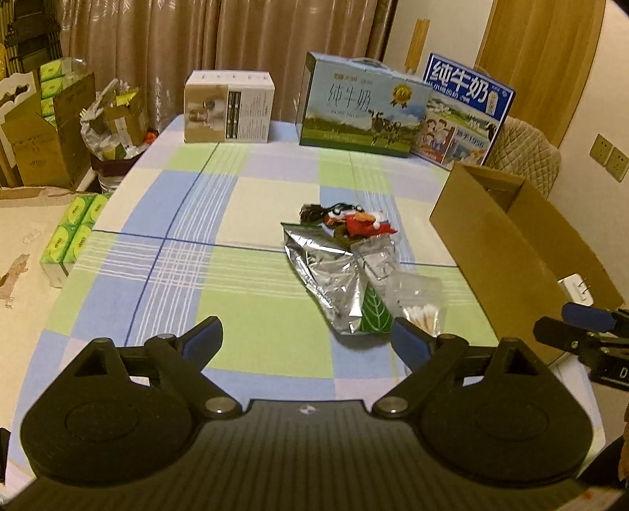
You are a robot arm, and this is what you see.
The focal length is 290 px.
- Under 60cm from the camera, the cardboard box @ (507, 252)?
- yes
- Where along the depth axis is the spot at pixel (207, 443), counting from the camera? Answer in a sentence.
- That's 4.6cm.
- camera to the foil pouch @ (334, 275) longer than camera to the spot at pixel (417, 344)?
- yes
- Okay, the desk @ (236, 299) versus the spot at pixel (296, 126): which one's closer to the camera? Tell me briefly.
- Closer: the desk @ (236, 299)
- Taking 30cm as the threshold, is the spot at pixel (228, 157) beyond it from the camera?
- yes
